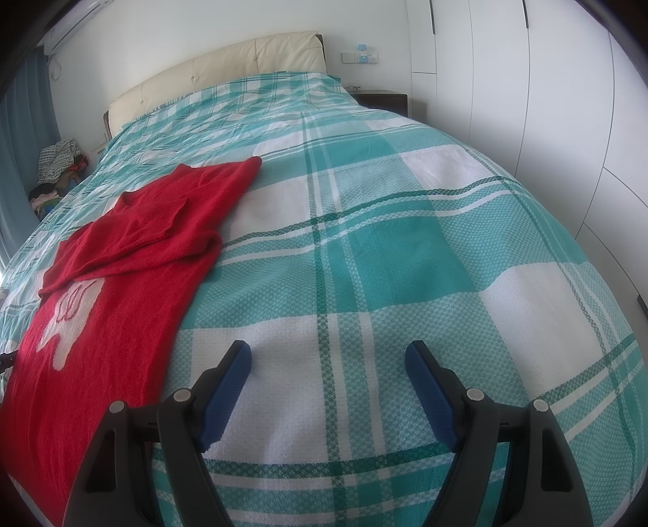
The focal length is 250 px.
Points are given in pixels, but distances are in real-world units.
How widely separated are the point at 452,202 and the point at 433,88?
1607 millimetres

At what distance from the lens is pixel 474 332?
0.366 ft

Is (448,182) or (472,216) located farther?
(448,182)

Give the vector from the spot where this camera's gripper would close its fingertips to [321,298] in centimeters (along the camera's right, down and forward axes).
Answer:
(-0.4, -2.5, 1.1)

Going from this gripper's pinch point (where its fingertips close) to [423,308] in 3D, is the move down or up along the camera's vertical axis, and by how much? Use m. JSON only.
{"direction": "up", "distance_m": 0.021}

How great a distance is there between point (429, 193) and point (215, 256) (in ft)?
0.603

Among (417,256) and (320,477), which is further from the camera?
(417,256)

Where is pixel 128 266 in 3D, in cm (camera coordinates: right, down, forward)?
(-19.6, -1.3, 18.8)

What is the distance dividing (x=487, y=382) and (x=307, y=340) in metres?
0.092

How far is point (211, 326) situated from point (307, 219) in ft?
0.370

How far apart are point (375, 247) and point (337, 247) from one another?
0.087 ft

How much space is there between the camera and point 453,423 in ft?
0.199

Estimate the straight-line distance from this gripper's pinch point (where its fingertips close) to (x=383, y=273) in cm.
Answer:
5.4

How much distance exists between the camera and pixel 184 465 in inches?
1.63

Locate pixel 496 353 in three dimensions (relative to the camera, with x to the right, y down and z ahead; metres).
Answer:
(0.085, 0.037, 0.100)

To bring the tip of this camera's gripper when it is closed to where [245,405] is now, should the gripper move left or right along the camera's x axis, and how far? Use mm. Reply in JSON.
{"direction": "left", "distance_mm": 38}

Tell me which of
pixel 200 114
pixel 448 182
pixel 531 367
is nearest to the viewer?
pixel 531 367

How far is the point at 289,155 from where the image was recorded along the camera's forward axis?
28.8 centimetres

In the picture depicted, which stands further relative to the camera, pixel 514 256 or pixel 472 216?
pixel 472 216

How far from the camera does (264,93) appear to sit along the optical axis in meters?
1.028

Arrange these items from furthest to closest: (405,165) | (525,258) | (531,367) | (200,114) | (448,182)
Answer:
(200,114) → (405,165) → (448,182) → (525,258) → (531,367)

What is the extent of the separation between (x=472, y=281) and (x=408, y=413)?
3.44 inches

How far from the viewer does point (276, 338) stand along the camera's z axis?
0.404ft

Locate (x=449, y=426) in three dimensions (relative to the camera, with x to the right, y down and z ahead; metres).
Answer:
(0.039, 0.046, 0.061)

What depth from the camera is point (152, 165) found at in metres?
0.531

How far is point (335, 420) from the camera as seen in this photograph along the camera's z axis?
0.095 meters

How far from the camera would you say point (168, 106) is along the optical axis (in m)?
1.027
